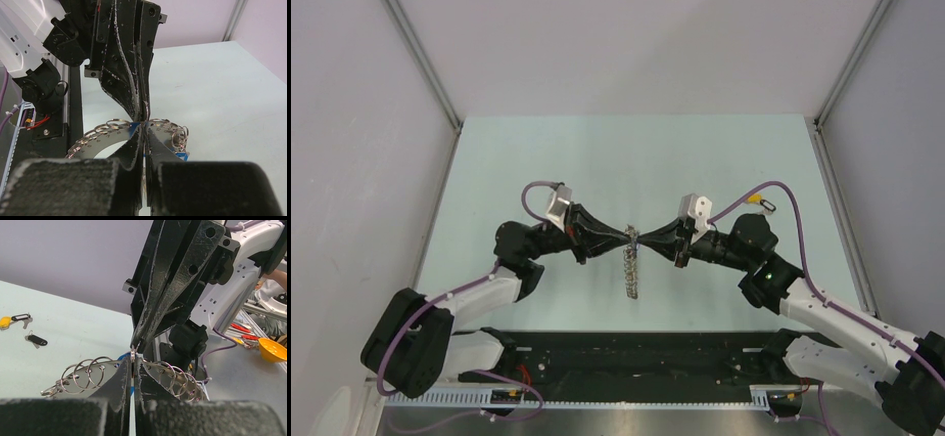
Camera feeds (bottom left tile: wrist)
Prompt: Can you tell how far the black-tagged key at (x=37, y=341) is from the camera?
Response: 50.2 cm

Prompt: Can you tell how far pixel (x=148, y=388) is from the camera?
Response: 8.7 cm

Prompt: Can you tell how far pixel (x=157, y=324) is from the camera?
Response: 17.9 cm

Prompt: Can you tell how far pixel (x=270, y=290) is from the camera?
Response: 148.2 cm

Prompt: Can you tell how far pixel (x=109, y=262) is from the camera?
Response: 73.6 cm

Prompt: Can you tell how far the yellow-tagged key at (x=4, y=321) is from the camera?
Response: 51.8 cm

